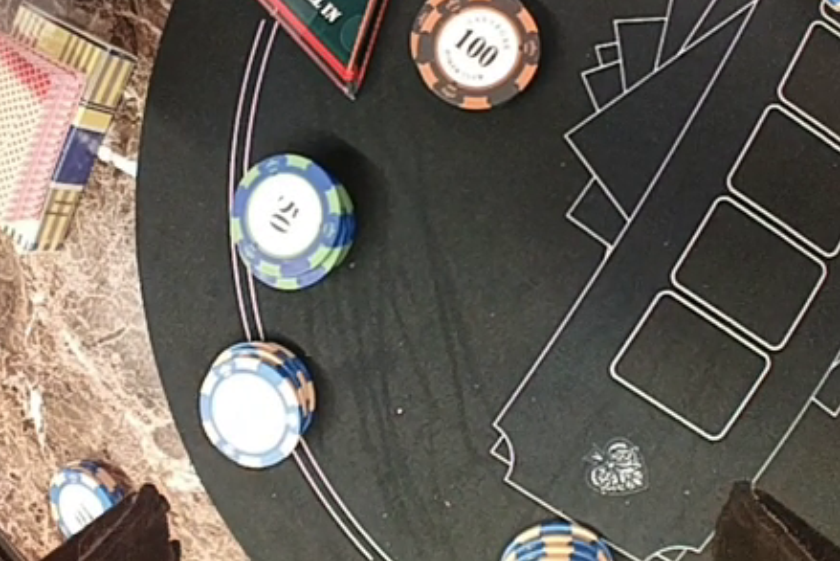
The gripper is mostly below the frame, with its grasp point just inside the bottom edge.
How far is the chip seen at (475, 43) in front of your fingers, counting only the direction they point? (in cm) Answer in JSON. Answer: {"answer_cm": 14.5}
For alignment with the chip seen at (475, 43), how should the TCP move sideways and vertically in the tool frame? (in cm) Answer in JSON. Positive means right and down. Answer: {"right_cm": 0.9, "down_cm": -4.6}
